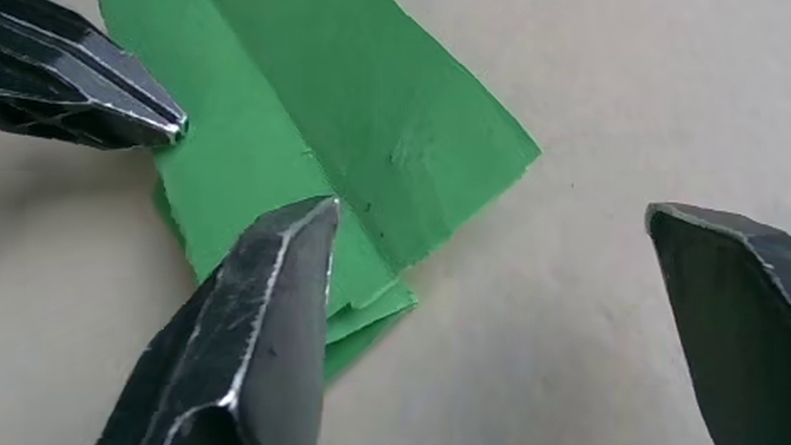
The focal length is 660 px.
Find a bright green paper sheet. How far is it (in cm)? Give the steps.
Position in the image: (313, 92)
Edges: (176, 228), (403, 12)
Size in the image = sqrt((403 - 176)^2 + (228 - 12)^2) = 313 px
True size: about 7.7 cm
Distance from the camera = focal length * true size / size in the image = 660 * 7.7 / 313 = 16.2 cm
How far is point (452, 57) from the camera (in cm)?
16.1
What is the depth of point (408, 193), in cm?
14.7
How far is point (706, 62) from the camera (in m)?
0.139
